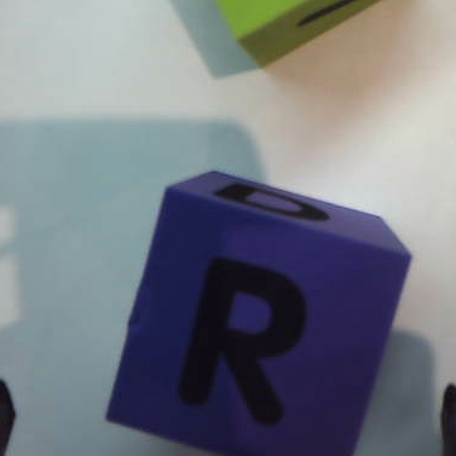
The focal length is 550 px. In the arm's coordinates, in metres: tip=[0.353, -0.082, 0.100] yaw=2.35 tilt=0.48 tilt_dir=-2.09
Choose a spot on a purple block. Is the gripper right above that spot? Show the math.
Purple block: at (260, 321)
Where the gripper would land: (245, 362)
Gap right in the picture ≈ 0.003 m
Gap up in the picture ≈ 0.009 m
Picture right, in the arm's axes = (cos(yaw), sin(yaw)) = (cos(2.35), sin(2.35)) = (-0.703, 0.711)
Picture up, in the arm's axes = (-sin(yaw), cos(yaw)) = (-0.711, -0.703)
Move = gap right * picture right + gap up * picture up = 0.003 * (-0.703, 0.711) + 0.009 * (-0.711, -0.703) = (-0.009, -0.004) m
Goal = tip + move = (0.353, -0.082) + (-0.009, -0.004) = (0.344, -0.086) m
Distance to move = sqrt((-0.009)^2 + (-0.004)^2) = 0.010 m
Lined up (within 0.02 m)? 0.010 < 0.02, so yes
